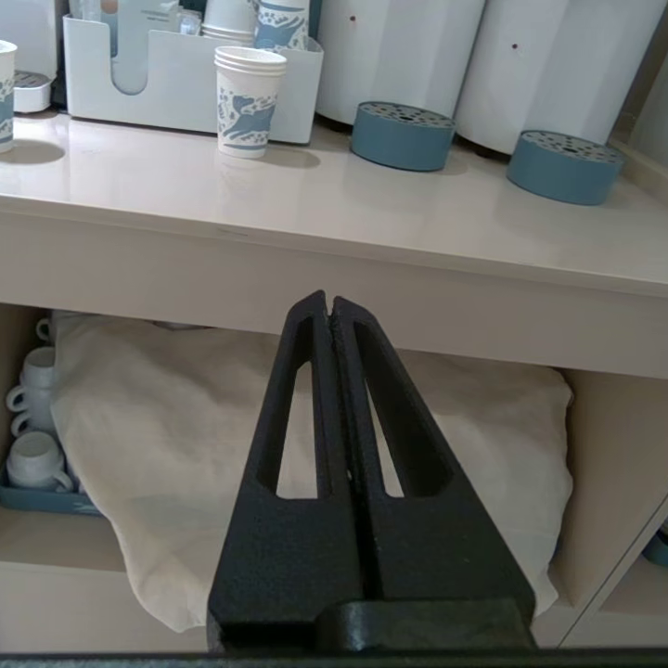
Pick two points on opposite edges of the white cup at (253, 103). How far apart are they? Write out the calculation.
Physical size ≈ 6.0 cm
Opposite edges: (217, 98), (275, 107)
Size in pixels = √((275 - 217)² + (107 - 98)²) = 59 px
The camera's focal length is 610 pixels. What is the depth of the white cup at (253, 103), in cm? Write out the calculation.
Depth = focal length · physical size / size in pixels = 610 · 6.0 / 59 = 62.0 cm
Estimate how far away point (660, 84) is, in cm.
87.5
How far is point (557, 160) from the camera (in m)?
0.681
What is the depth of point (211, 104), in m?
0.689
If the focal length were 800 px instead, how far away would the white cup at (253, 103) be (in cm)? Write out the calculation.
Depth = focal length · physical size / size in pixels = 800 · 6.0 / 59 = 81.4 cm
